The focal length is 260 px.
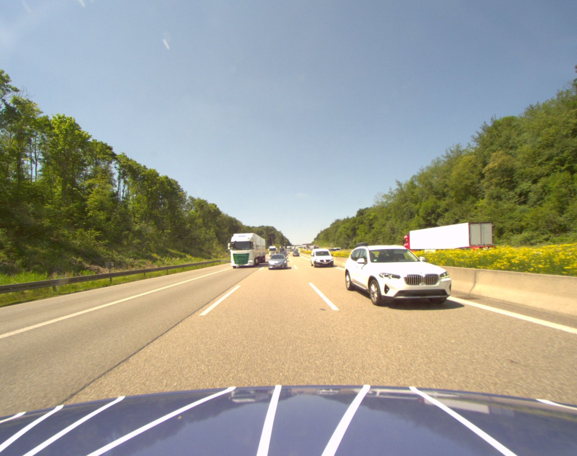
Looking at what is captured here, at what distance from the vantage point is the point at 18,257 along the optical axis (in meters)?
25.2

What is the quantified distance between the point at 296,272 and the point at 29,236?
35.9 metres

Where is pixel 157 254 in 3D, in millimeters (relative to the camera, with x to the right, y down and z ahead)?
(-28801, 5896, 55407)

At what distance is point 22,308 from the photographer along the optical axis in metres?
8.86

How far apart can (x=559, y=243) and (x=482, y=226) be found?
46.9 feet

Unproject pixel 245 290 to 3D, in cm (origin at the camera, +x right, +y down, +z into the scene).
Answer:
(-201, 287, 1166)

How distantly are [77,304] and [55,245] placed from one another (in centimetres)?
3431

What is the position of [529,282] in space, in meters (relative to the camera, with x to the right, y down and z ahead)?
(5.75, 1.34, 6.41)

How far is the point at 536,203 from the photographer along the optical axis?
130 ft

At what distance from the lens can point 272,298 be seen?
9345mm

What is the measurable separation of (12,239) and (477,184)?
80.3 m

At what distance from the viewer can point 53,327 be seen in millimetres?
6144

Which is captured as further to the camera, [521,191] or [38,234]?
[521,191]

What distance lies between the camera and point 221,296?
10.0m

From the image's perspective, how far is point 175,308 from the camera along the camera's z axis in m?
7.99

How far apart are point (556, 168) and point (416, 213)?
4063 centimetres

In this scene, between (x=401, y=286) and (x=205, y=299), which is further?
(x=205, y=299)

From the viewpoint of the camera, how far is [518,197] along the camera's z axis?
4796 centimetres

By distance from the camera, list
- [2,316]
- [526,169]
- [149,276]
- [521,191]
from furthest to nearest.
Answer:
[521,191] > [526,169] > [149,276] > [2,316]

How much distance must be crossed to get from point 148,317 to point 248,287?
601cm

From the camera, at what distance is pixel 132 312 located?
7546mm

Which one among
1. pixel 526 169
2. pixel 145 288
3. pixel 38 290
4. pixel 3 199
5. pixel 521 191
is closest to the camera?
pixel 38 290
